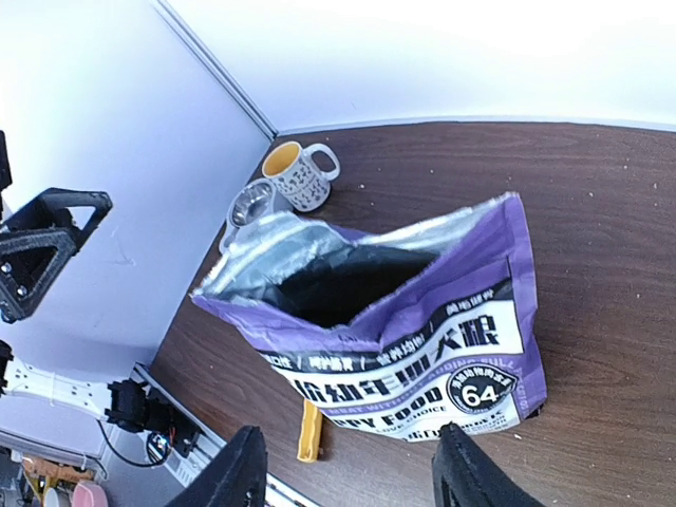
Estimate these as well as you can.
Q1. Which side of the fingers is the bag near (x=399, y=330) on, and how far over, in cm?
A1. right 3.3

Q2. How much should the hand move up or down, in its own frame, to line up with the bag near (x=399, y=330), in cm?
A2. down 4.7

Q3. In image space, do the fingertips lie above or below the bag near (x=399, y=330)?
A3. below

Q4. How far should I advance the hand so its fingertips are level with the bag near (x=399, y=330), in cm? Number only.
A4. 12.0

